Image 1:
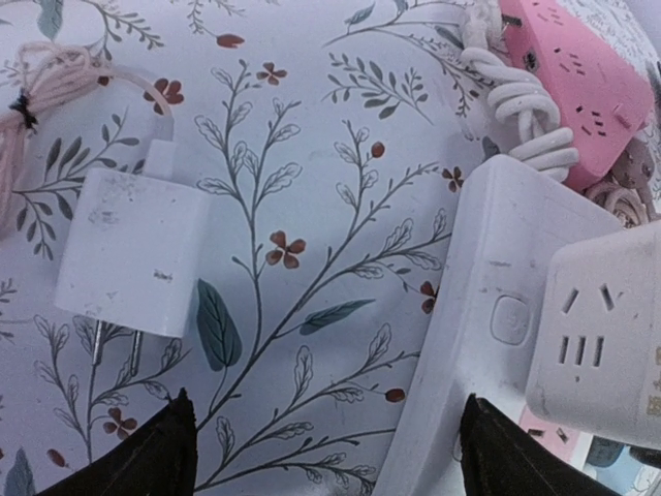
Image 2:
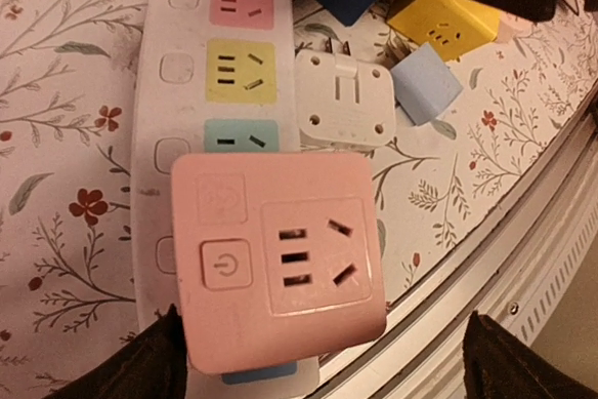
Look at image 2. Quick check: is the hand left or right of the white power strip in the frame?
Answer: Right.
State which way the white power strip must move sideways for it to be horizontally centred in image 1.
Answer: Left.
